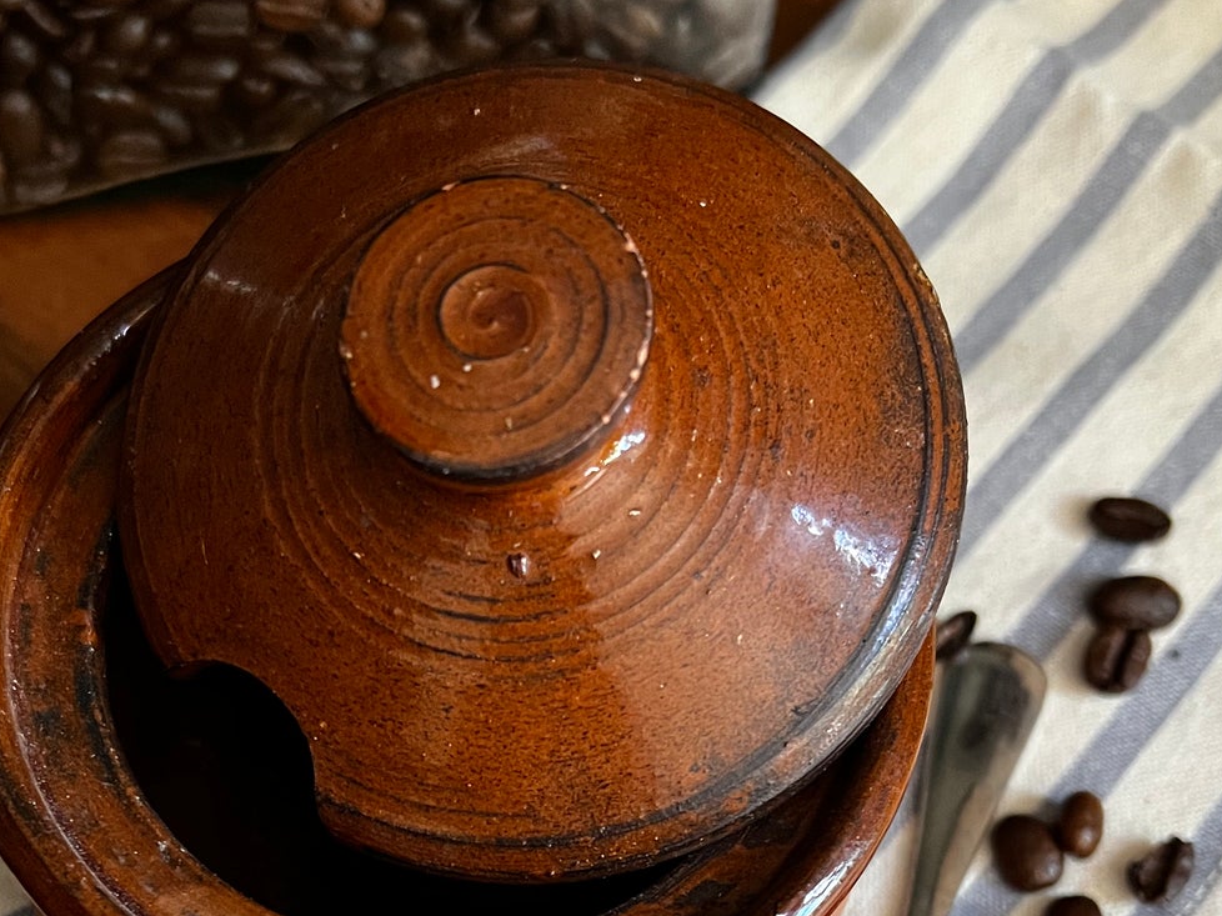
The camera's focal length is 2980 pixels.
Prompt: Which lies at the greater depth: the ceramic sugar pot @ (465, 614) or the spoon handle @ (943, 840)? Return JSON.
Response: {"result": "spoon handle"}

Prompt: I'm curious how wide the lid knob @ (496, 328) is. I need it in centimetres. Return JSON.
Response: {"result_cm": 3.2}

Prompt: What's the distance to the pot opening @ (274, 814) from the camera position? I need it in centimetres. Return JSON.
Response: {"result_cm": 37.6}

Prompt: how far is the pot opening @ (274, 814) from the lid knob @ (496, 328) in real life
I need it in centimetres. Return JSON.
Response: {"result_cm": 9.8}

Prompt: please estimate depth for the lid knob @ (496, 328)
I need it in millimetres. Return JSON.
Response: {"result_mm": 295}

